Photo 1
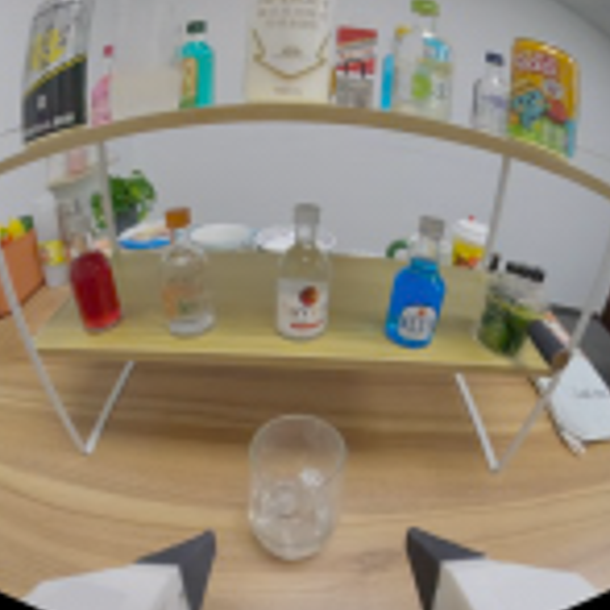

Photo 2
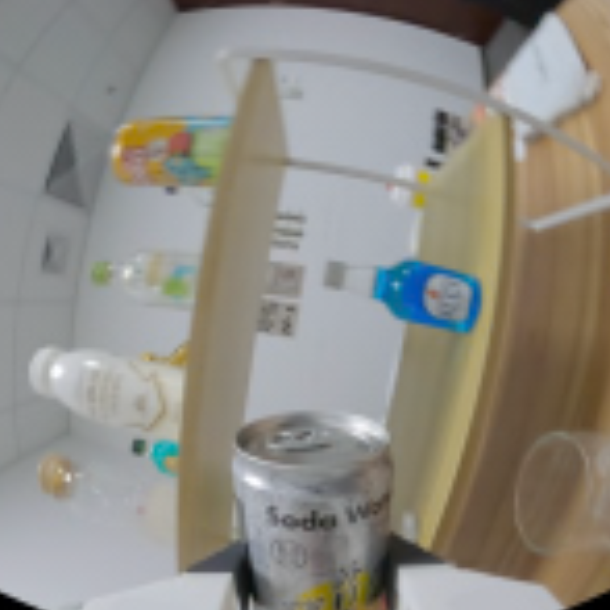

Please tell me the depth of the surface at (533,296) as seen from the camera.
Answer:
384 mm
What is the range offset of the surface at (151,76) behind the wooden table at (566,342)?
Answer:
1851 mm
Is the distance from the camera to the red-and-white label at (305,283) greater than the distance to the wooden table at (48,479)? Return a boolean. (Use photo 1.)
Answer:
false
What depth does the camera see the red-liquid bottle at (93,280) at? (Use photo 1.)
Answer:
253 mm
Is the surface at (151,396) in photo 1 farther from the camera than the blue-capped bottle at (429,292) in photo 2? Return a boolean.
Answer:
true
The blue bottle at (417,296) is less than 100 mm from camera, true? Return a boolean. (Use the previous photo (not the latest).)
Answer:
false
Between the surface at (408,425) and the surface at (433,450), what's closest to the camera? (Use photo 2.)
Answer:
the surface at (433,450)
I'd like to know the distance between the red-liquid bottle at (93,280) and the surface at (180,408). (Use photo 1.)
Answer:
219 mm
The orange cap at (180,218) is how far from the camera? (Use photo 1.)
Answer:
238 mm
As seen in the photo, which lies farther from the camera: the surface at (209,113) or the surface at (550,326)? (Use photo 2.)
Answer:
the surface at (209,113)
